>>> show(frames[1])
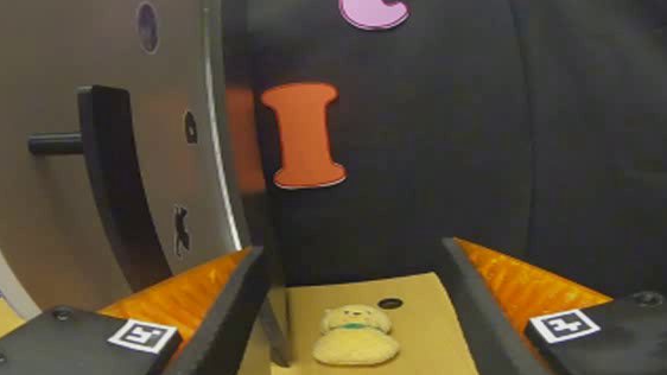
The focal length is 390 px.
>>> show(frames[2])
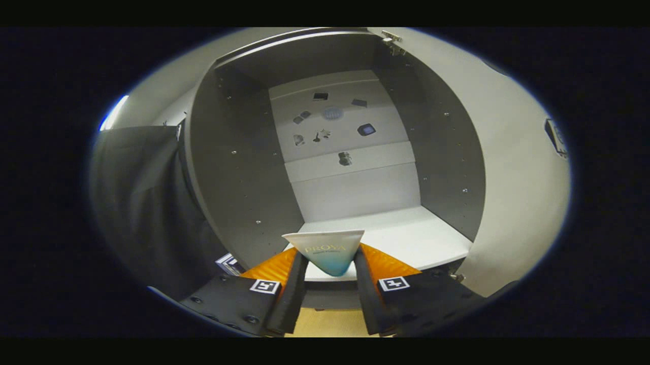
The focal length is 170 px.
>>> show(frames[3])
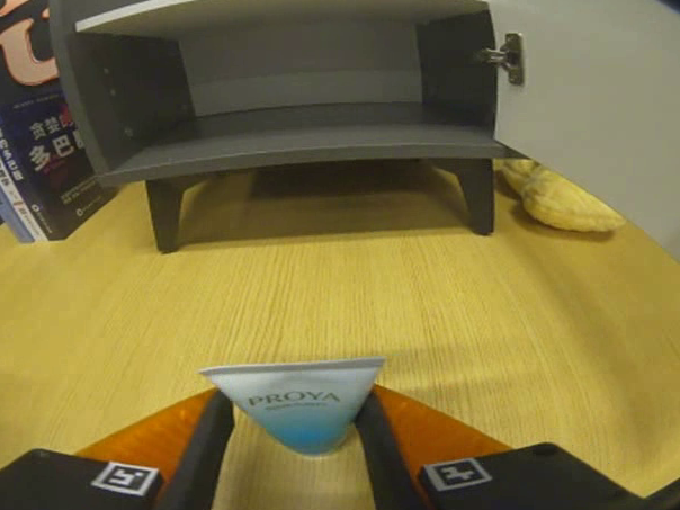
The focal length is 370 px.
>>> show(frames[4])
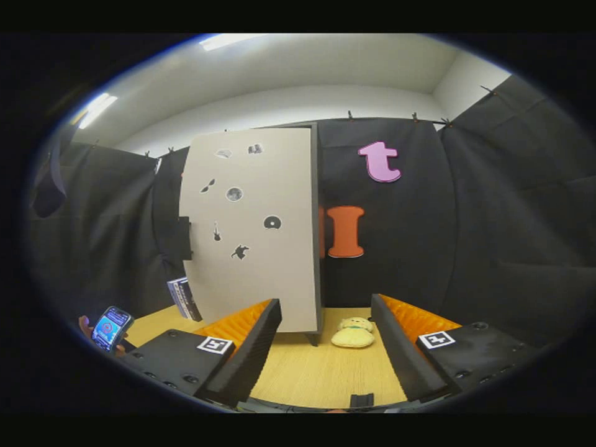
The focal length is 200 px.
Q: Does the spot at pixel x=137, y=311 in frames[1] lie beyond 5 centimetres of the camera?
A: Yes.
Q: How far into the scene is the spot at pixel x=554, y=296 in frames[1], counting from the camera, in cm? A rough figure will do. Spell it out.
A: Ten centimetres.
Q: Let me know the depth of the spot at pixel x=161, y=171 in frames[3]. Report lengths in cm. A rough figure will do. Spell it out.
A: Twenty-four centimetres.
